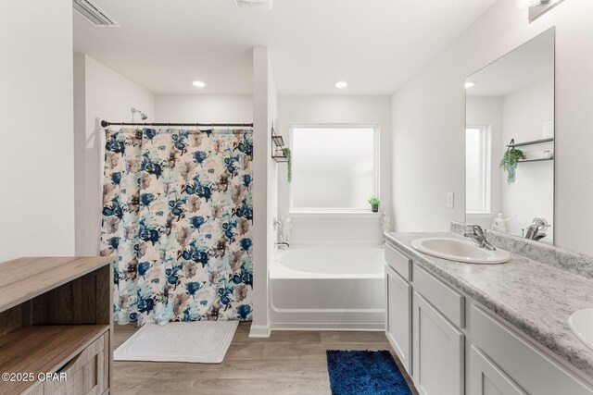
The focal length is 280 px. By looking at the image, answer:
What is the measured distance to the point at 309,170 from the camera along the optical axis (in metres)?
3.71

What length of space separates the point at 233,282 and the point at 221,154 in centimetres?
114

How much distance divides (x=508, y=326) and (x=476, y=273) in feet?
1.15

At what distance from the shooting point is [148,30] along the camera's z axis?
2109mm

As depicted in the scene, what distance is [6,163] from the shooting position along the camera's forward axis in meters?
0.96

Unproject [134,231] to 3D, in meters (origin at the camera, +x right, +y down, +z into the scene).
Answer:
(-1.46, 0.31, 2.54)

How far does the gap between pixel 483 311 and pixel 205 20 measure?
7.61 ft

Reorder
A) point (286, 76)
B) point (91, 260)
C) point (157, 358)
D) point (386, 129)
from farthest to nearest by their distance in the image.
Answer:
point (386, 129) → point (286, 76) → point (157, 358) → point (91, 260)

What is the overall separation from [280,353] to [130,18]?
264cm

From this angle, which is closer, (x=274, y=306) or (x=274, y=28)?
(x=274, y=28)

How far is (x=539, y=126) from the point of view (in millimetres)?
1465

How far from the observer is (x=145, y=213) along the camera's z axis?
8.10ft

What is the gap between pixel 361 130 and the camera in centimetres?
373

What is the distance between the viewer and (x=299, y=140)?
3684 millimetres

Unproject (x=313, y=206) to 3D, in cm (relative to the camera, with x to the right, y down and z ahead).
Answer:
(23, 12, 372)

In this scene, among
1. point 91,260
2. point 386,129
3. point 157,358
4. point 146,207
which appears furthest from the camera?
point 386,129

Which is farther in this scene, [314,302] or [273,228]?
[273,228]

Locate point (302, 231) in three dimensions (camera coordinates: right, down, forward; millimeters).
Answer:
(76, 434, 3553)

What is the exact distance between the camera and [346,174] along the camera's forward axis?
3736mm

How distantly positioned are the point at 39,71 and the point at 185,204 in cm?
150

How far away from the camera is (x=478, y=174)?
1.90 meters

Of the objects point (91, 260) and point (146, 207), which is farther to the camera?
point (146, 207)

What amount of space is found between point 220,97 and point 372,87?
6.17 ft
